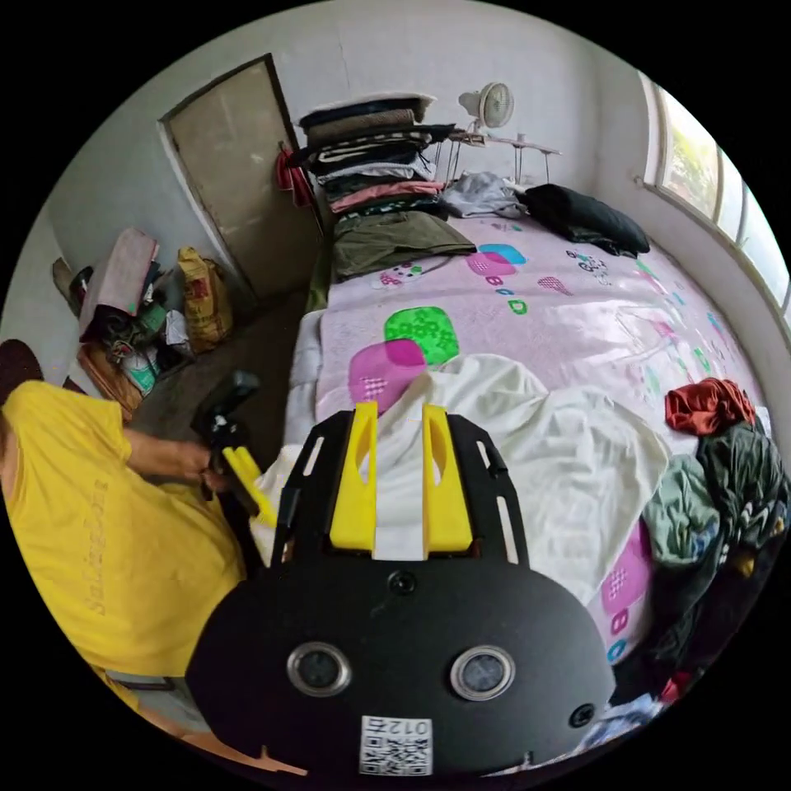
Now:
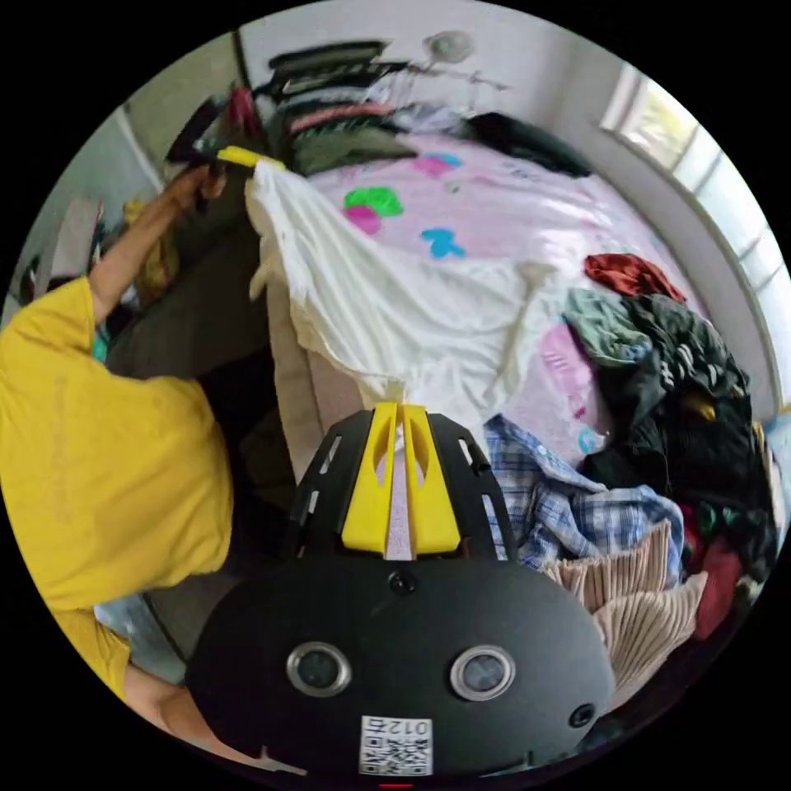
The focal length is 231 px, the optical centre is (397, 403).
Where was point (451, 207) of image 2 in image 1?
[520, 341]
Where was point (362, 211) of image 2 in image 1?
[407, 349]
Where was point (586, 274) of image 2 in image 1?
[667, 422]
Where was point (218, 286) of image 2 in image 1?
[267, 355]
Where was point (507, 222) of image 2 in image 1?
[587, 361]
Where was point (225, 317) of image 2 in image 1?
[269, 390]
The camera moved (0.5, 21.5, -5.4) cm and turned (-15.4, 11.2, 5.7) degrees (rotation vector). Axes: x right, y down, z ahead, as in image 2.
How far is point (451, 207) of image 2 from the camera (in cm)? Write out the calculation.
Same point in image 1: (520, 341)
Lens distortion: too large to triangulate
Estimated depth ~ 39.4 cm
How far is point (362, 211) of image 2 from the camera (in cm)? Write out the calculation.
Same point in image 1: (407, 349)
Lens distortion: too large to triangulate
Estimated depth ~ 37.5 cm
